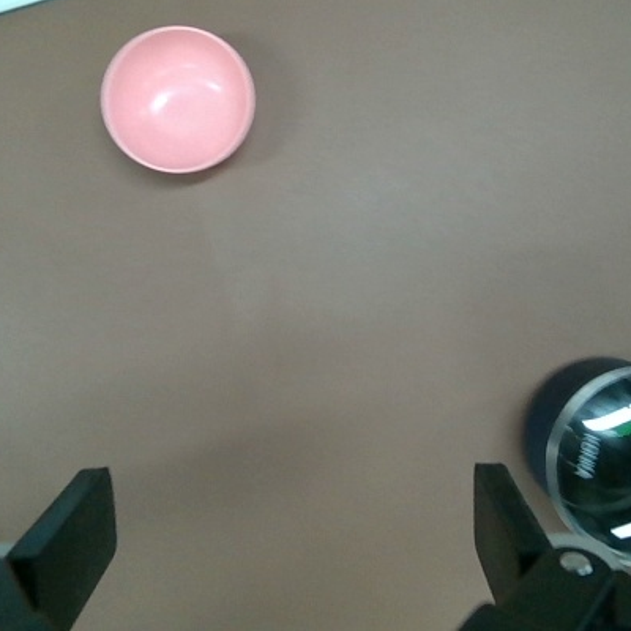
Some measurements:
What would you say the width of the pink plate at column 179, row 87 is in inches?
5.6 inches
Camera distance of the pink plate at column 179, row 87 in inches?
23.6 inches
